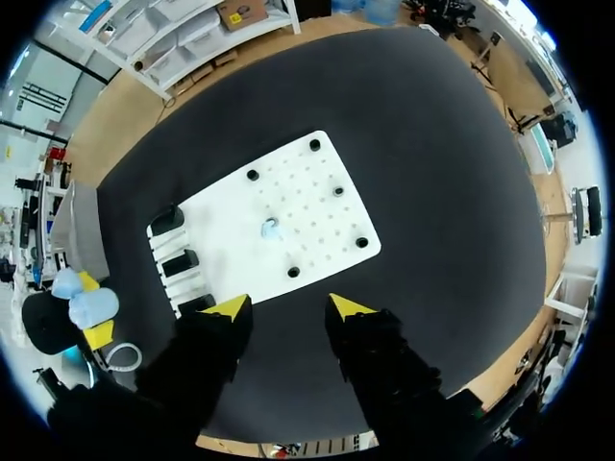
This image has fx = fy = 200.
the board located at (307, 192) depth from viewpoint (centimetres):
22.4
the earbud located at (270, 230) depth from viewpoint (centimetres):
22.5
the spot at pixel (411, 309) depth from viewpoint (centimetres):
20.5
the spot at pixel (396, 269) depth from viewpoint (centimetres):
21.1
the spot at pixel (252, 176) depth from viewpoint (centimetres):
22.5
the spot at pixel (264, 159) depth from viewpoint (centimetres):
23.4
